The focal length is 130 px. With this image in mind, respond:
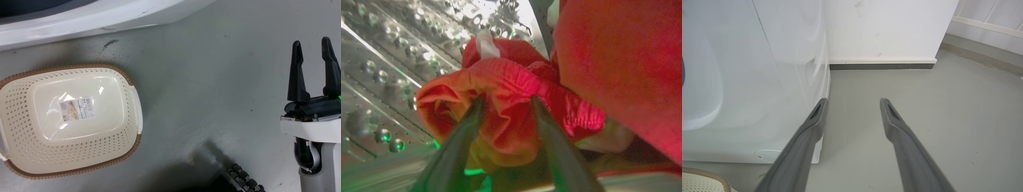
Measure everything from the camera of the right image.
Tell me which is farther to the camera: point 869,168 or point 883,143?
point 883,143

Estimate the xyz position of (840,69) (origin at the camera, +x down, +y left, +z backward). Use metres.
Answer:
(-0.167, 0.072, -0.879)

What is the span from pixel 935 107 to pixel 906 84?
0.207m

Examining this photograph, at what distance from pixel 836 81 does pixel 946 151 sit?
61.4 centimetres

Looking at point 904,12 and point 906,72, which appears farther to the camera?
point 906,72

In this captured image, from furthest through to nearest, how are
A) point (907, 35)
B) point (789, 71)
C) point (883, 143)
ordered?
point (907, 35)
point (883, 143)
point (789, 71)

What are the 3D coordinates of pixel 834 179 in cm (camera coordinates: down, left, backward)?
(27.3, 5.6, -41.9)

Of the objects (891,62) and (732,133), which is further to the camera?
(891,62)

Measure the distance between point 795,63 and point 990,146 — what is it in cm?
73.4

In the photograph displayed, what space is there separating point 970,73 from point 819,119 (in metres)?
1.126

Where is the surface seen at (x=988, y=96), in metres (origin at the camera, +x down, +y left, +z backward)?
(0.011, -0.753, -0.690)

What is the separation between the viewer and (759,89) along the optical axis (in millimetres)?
201

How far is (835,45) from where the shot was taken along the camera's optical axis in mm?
769

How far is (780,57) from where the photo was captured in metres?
0.185

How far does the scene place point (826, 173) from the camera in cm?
43.3

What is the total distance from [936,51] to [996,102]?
0.416 metres

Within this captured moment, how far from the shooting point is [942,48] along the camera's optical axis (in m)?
1.119

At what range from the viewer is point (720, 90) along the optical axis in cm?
21.8

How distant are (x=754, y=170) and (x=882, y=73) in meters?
0.780

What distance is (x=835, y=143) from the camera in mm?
513

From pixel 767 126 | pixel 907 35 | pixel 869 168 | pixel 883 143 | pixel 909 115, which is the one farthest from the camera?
pixel 907 35

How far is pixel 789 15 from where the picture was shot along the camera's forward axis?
220 millimetres

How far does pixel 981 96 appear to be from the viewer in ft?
2.267
